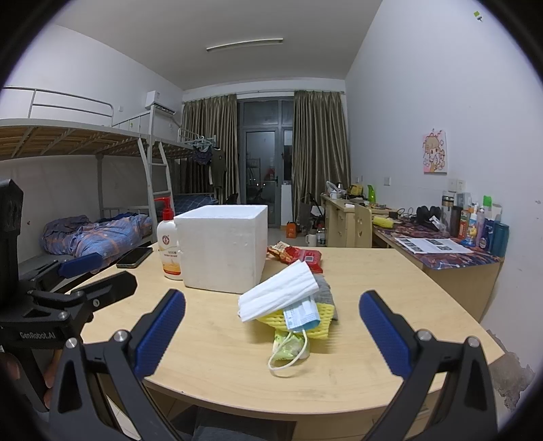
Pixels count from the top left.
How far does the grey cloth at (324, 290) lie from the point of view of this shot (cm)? Around 33.4 cm.
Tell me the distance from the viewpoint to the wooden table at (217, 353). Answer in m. Around 0.251 m.
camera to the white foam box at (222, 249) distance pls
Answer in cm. Around 39.5 cm.
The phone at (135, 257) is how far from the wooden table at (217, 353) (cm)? Around 47.2 cm.
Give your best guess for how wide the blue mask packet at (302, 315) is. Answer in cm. Around 4.6 cm.
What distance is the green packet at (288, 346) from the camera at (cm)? Around 23.8 cm.
